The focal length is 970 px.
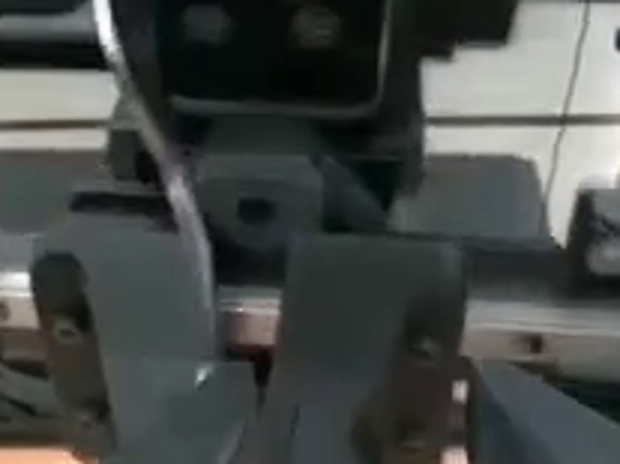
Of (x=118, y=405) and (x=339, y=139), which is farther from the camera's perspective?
(x=339, y=139)

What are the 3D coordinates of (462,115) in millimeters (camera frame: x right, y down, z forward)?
(445, -341, 2858)

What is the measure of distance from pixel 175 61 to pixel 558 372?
3.63 inches

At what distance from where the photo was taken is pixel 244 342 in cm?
17.4

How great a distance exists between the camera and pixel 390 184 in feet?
0.606

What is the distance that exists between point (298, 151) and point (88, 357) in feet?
0.171

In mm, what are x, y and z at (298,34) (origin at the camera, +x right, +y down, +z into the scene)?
(-2, -34, 169)

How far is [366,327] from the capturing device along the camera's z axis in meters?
0.155

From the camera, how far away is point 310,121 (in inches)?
7.13

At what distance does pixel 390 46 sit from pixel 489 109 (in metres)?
2.790

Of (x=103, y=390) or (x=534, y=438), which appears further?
(x=103, y=390)

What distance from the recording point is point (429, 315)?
0.157 meters

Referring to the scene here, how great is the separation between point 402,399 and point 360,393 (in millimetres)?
13

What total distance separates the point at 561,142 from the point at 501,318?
8.580ft

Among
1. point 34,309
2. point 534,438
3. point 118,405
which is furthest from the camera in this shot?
point 34,309

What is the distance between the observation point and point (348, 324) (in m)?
0.155

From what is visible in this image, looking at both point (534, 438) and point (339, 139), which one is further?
point (339, 139)

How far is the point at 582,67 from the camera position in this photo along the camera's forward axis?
3108mm

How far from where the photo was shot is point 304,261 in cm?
16.1

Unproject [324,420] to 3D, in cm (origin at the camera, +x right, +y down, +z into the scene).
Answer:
(0.2, 2.8, 14.6)

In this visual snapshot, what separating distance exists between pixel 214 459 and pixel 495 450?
33 millimetres

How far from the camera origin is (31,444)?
535 mm

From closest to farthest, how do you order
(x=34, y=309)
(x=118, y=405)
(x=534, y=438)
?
(x=534, y=438)
(x=118, y=405)
(x=34, y=309)
